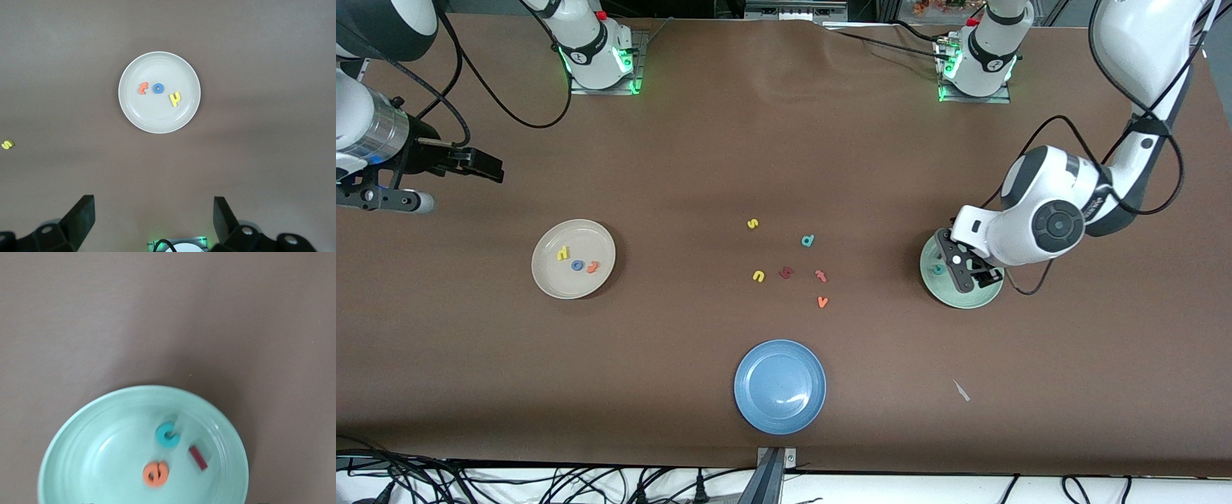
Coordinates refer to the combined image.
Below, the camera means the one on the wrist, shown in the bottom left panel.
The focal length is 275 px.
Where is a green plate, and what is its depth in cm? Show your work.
Pixel: (71, 438)
Endpoints: (38, 478), (248, 478)
Apparent size = 248 - 38 = 210 px
True size ~ 19.9 cm
Depth = focal length * true size / apparent size = 275 * 19.9 / 210 = 26.1 cm
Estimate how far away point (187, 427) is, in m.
0.28
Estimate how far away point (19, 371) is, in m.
0.25
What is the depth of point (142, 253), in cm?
25.2
